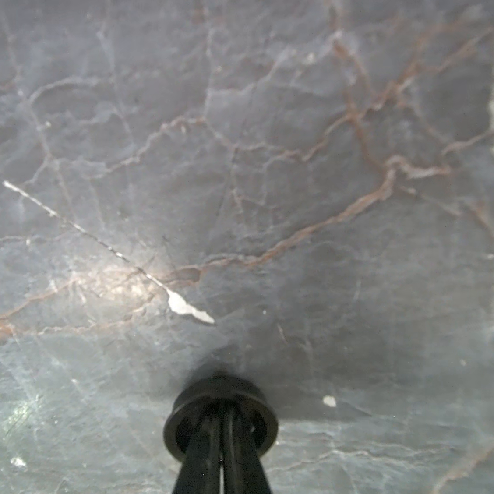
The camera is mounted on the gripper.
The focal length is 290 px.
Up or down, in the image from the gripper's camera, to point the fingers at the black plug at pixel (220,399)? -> up
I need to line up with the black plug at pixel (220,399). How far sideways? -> 0.5 centimeters to the left
